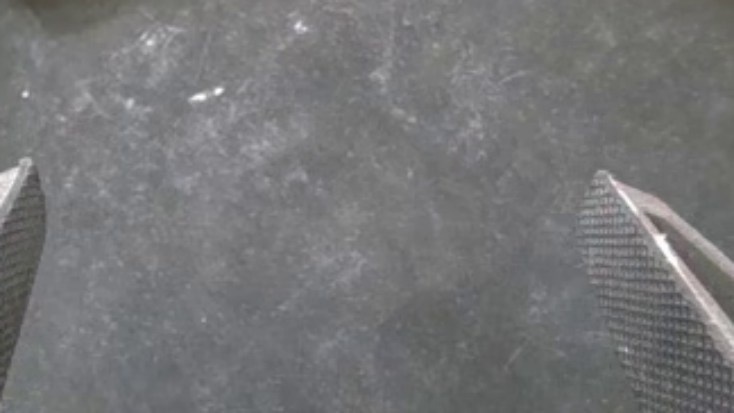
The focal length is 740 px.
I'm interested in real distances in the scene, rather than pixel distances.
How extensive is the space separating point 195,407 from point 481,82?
0.399 feet

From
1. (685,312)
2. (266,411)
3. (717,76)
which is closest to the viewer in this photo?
(685,312)

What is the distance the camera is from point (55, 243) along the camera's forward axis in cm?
21.4

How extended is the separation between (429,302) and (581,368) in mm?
40

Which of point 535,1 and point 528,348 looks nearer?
point 528,348

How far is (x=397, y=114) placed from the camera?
0.218 metres

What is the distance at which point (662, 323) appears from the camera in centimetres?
10.8

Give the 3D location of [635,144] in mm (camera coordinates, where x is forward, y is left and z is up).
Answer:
(209, -70, 16)

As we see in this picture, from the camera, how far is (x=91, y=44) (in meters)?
0.239

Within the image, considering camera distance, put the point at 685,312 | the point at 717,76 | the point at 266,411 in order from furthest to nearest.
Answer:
the point at 717,76 → the point at 266,411 → the point at 685,312

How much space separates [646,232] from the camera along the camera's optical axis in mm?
113

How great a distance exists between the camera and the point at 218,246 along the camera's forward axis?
0.209m

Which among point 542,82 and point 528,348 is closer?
point 528,348

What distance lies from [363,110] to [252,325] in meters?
0.071

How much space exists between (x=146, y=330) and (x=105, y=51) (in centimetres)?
9.7

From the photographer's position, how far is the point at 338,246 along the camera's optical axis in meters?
0.206

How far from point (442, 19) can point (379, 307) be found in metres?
0.090

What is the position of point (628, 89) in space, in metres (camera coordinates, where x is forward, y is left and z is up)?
(0.215, -0.070, 0.032)

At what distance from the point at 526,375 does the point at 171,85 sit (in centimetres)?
13.6

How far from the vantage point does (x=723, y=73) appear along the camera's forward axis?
0.702 feet

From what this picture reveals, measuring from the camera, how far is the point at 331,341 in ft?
0.645

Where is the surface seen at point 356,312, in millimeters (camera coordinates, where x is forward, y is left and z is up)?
(199, 3, -28)

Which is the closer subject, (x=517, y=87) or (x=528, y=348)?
(x=528, y=348)
